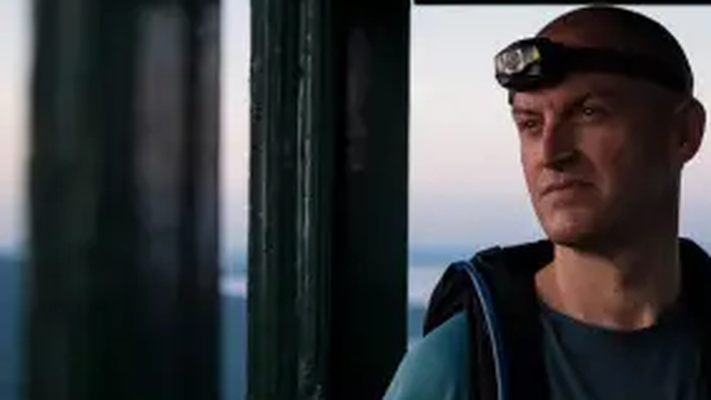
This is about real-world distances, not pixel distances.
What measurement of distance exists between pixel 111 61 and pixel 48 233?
0.10 meters

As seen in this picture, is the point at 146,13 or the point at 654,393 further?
the point at 654,393

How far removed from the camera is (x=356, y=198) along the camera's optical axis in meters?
2.50

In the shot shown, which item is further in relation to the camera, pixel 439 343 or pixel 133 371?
pixel 439 343

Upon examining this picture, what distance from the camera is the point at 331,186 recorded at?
2.47m

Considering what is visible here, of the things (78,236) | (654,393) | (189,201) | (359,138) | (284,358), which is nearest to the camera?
(78,236)

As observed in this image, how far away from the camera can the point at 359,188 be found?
2499mm

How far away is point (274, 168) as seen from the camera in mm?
1879

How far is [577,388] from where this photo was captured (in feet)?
4.74

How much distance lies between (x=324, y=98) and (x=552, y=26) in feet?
2.98

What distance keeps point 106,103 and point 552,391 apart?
866mm

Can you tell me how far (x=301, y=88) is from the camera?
2.26 m

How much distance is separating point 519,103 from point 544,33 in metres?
0.09

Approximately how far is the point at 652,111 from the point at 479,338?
335 millimetres

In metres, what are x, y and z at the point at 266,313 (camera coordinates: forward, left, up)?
(1.88, 0.13, -0.17)

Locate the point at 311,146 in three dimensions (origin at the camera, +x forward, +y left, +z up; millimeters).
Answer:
(2319, 79, 98)

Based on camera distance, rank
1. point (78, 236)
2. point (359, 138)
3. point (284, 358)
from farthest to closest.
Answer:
point (359, 138)
point (284, 358)
point (78, 236)

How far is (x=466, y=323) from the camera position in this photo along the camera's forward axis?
58.4 inches

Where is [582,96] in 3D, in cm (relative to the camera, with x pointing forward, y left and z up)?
(147, -26, 12)

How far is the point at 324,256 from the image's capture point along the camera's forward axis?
2.39 m

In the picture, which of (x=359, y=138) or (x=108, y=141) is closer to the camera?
(x=108, y=141)

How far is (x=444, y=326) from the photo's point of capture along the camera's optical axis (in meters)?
1.50

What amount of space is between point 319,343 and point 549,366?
953 millimetres
